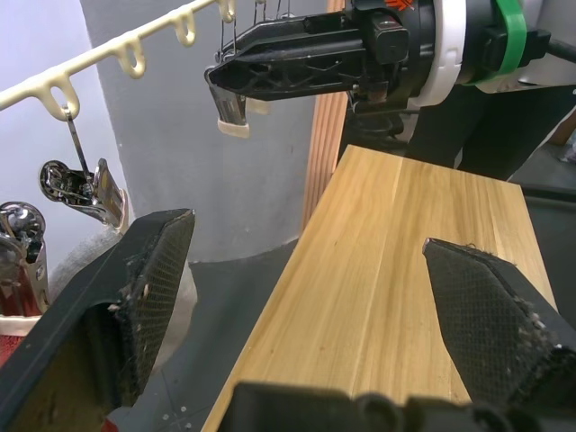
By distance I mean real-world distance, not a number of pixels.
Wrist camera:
pixel x=116, y=256 ↔ pixel x=369, y=224 distance: 38.9cm
nearer the camera, pixel x=119, y=268 or pixel x=422, y=376: Pixel x=119, y=268
spatial distance pixel x=518, y=246 to pixel x=367, y=88: 33.6cm
camera depth of pixel x=116, y=256: 7.1cm
camera-to-pixel x=518, y=246 distance: 39.1cm
pixel x=369, y=224 observed depth: 43.6cm
depth to pixel x=367, y=88: 15.6cm
